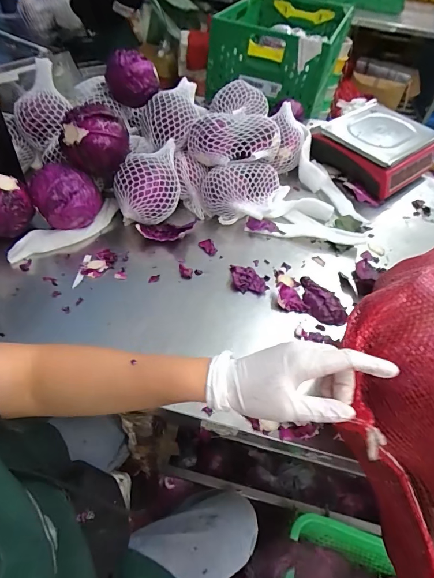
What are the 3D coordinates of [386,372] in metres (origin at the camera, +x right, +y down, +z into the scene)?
(0.143, 0.071, 0.296)

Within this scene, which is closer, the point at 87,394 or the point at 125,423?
the point at 87,394

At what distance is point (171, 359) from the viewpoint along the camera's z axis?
1.148 ft

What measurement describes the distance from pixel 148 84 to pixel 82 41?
82.0 cm

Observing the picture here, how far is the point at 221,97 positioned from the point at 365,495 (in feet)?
4.30

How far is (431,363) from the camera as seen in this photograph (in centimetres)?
30.9

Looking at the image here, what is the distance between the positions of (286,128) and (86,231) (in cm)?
63.5

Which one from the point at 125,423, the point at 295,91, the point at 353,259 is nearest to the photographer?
the point at 125,423

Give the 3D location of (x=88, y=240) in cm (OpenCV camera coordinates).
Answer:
(-27.8, -10.5, 75.3)

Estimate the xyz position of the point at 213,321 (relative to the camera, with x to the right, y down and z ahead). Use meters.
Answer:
(-0.006, 0.061, 0.655)

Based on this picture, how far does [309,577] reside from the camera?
36.59 inches

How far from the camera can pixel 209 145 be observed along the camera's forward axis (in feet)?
2.66

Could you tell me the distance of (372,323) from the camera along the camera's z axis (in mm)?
336

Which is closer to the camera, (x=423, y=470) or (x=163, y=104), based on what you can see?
(x=423, y=470)

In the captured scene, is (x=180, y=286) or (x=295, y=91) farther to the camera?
(x=295, y=91)

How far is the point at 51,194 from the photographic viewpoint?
2.125 feet

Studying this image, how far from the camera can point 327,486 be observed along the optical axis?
1167mm

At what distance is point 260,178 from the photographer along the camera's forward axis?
82.1cm

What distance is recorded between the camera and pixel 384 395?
33.4 cm

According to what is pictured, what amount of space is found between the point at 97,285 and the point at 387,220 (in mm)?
734

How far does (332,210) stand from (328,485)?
35.89 inches

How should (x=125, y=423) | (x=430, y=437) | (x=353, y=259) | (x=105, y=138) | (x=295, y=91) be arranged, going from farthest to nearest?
(x=295, y=91), (x=353, y=259), (x=105, y=138), (x=125, y=423), (x=430, y=437)

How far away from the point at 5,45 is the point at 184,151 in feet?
2.29
